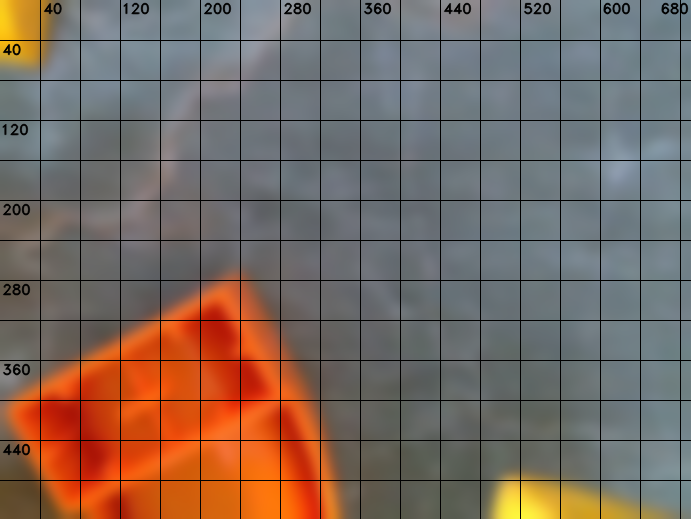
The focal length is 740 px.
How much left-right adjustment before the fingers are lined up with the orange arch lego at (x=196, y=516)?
Left 0.7 cm.
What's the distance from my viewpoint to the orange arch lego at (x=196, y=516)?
Roughly 10.2 cm.
